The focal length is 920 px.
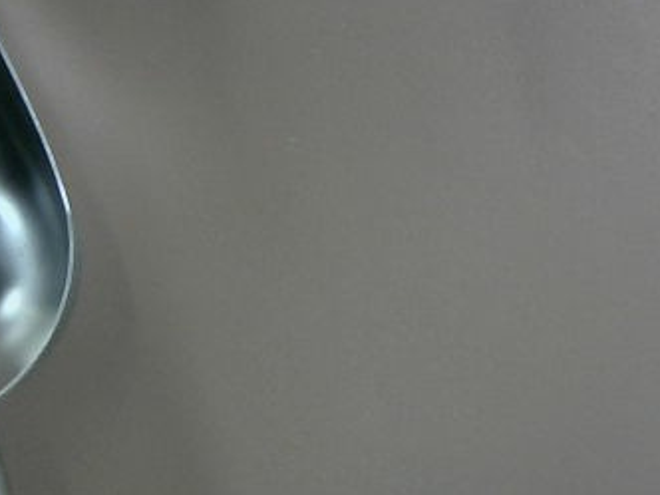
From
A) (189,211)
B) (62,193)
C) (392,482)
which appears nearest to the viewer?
(62,193)

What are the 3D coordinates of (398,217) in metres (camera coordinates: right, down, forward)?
(0.022, -0.010, 0.298)

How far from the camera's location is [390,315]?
1.001ft

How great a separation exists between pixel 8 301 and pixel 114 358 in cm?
4.7

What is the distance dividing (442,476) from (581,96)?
13.6cm

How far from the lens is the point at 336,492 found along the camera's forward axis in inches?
12.58

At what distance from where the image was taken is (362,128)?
291mm

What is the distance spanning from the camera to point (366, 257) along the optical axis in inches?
11.84

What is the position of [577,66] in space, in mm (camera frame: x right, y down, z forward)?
(79, -58, 286)

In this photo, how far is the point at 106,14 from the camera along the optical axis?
0.932 feet

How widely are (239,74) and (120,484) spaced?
14.0 centimetres

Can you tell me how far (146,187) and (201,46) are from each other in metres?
0.048

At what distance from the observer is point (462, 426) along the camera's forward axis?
0.314 metres

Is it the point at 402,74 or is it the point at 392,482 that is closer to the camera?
the point at 402,74

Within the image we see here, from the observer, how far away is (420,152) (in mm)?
293

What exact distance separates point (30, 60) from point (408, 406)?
0.163 metres

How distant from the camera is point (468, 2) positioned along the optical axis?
0.924 feet

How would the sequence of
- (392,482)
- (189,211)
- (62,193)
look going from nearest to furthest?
1. (62,193)
2. (189,211)
3. (392,482)

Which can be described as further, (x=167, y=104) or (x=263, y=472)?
(x=263, y=472)

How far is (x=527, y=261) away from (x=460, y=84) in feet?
0.206

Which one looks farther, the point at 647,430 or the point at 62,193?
the point at 647,430

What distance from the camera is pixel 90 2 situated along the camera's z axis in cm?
28.3

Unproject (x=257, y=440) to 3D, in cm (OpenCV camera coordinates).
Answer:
(-2.3, 6.3, 31.5)
